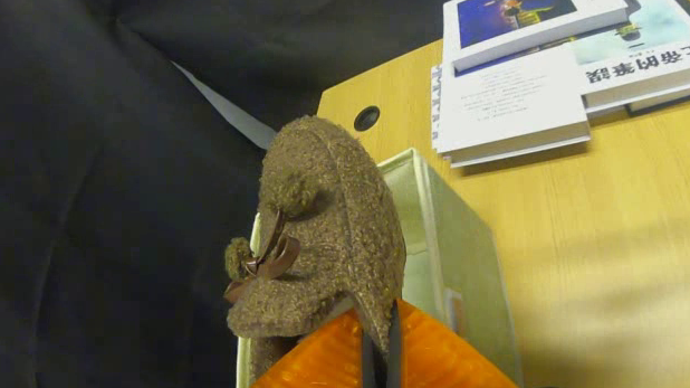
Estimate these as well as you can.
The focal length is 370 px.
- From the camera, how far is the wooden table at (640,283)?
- 242 mm
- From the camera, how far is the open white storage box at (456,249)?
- 254 mm
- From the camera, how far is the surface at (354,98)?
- 729 mm
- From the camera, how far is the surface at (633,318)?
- 232 mm
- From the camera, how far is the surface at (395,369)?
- 97 mm
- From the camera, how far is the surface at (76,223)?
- 623 mm
